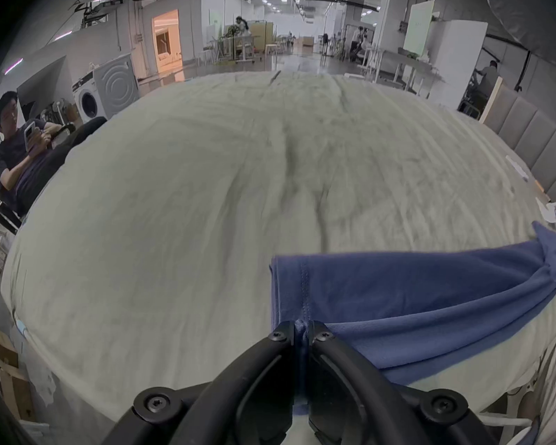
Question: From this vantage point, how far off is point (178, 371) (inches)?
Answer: 4.6 inches

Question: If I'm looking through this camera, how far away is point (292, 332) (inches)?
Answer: 3.5 inches

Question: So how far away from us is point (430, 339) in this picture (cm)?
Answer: 10.1 centimeters

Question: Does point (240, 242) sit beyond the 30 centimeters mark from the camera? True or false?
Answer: false

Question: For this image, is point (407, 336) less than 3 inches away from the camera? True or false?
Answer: false

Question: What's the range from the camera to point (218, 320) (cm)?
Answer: 14.4 centimeters

